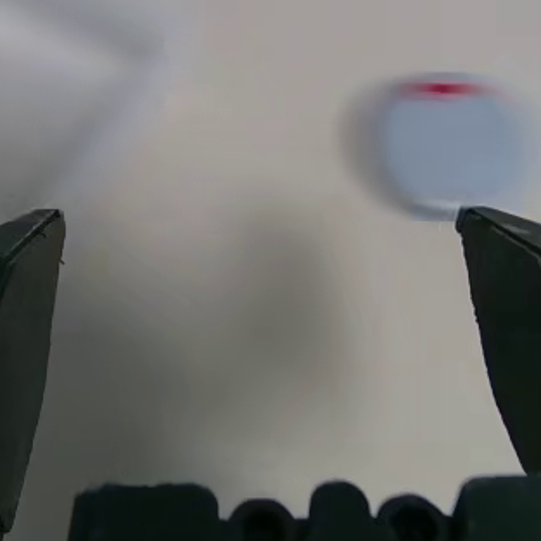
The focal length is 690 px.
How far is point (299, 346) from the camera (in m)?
0.18
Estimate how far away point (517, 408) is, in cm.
10.0
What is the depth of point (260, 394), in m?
0.18
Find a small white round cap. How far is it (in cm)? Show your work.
Pixel: (445, 146)
Edge pixels: (383, 153), (532, 134)
Apparent span = √((532 - 383)² + (153 - 134)²) = 150 px
Physical span ≈ 4.7 cm
Depth = focal length · physical span / apparent span = 690 · 4.7 / 150 = 21.6 cm
